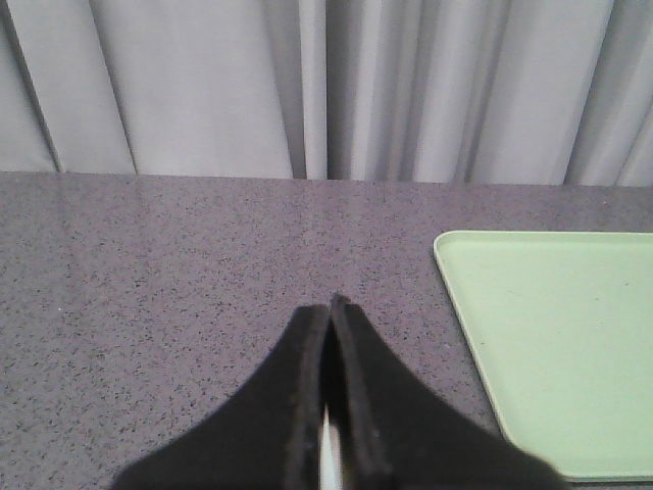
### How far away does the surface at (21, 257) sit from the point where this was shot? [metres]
0.469 m

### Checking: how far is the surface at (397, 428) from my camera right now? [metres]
0.068 m

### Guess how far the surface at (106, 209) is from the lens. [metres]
0.548 m

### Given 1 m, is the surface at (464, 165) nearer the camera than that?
Yes

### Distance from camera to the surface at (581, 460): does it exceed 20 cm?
Yes

